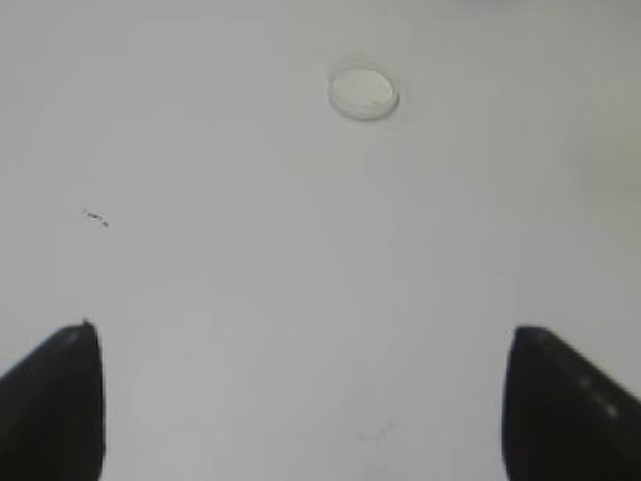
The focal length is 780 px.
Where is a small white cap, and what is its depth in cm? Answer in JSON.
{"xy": [361, 90], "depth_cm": 44.0}
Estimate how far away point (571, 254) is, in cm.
38.4
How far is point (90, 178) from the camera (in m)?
0.393
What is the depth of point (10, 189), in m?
0.385
